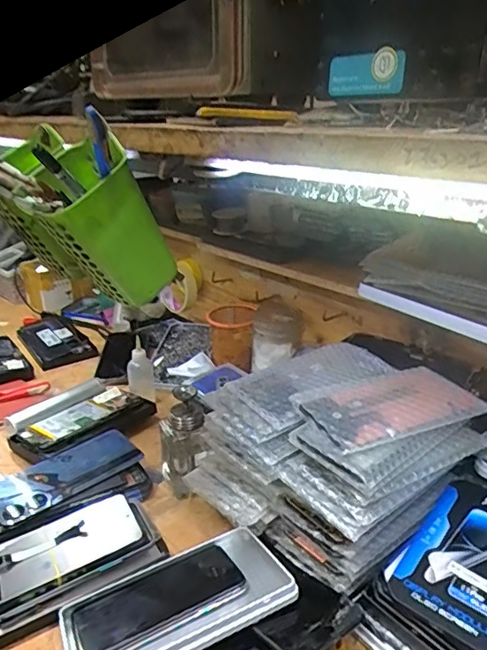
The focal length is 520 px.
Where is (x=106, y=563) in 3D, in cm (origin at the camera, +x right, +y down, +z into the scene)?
(-12.5, 21.7, 47.6)

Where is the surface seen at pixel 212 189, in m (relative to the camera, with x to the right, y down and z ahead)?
(-0.046, -0.199, 0.764)

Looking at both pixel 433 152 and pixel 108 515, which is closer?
pixel 433 152

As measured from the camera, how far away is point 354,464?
0.421 metres

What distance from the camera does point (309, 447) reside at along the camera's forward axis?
0.449 metres

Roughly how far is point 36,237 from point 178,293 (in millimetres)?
477

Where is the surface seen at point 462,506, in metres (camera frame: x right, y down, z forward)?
(0.203, 0.168, 0.484)

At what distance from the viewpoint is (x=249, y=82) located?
1.291 ft

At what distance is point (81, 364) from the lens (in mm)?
867

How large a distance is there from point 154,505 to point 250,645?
0.199m

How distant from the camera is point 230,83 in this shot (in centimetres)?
37.7

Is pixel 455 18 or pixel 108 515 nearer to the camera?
pixel 455 18

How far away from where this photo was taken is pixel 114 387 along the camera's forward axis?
30.27 inches

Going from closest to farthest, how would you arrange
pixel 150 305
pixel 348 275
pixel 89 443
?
pixel 89 443
pixel 348 275
pixel 150 305

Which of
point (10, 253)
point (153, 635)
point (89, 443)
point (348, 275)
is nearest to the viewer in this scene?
point (153, 635)

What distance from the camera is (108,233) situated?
0.384 meters

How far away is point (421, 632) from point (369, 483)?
0.116 metres

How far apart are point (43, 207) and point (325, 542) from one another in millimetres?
358

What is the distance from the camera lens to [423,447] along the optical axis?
18.09 inches

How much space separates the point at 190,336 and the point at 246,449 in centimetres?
45.1

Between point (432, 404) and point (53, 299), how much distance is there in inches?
31.78

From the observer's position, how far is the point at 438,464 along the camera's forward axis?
46.6cm

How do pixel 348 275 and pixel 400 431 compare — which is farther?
pixel 348 275
